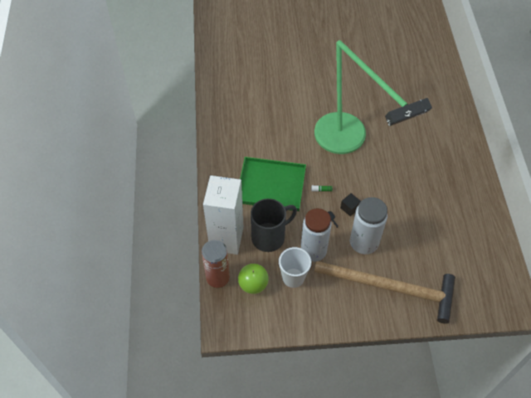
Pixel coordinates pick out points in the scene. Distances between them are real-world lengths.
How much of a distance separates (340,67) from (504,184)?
492 mm

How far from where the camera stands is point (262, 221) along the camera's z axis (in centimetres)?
156.0

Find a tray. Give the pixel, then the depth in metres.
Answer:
[272, 181], 1.636 metres

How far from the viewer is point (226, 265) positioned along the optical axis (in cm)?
141.5

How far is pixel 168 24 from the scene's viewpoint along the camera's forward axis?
3237mm

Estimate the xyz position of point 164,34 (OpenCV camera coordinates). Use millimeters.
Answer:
(-487, -795, 3200)

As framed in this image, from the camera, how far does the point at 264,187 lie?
162.6 centimetres

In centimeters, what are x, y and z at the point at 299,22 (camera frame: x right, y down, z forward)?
(10.1, -51.7, 194.2)

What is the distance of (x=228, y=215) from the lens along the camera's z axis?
54.51 inches

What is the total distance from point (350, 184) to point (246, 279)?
38.5 cm

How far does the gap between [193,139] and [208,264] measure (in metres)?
1.530

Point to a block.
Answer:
(350,204)

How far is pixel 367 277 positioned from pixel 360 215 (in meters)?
0.152

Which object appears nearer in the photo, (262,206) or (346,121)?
(262,206)

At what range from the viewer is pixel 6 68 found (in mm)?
1244

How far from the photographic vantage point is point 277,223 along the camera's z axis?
155.6cm

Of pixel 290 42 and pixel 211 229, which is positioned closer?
pixel 211 229

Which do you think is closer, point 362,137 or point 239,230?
point 239,230

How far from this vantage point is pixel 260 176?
1644 millimetres
